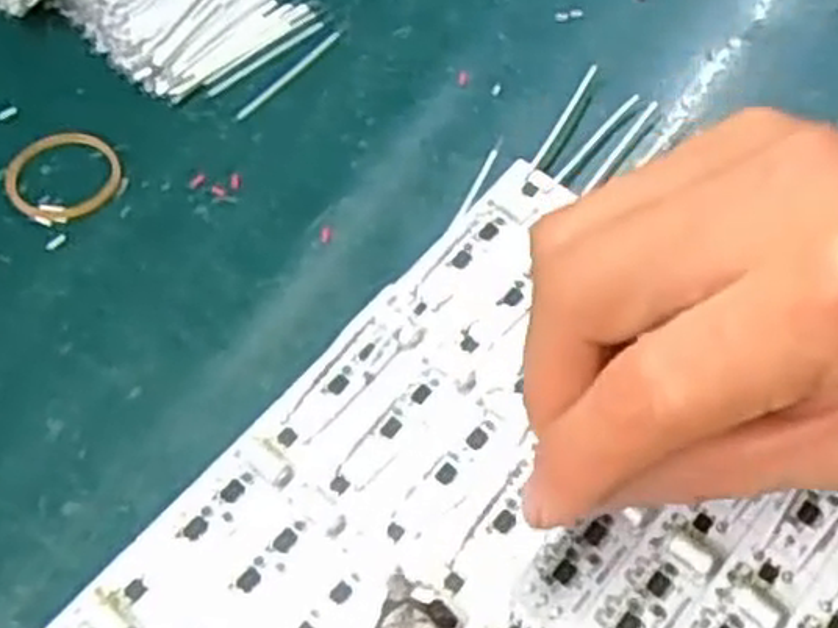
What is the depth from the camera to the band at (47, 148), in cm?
30.7
